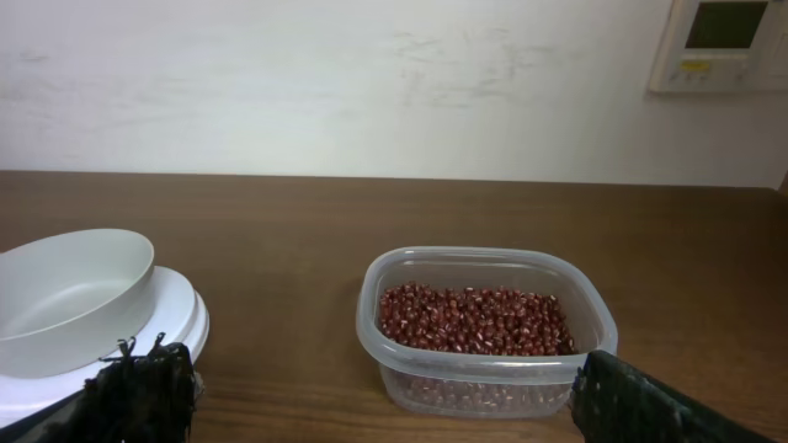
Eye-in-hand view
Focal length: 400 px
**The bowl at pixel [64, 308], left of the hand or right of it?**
left

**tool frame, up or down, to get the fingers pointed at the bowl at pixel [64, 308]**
Down.

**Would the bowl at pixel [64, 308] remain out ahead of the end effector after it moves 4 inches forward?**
Yes.

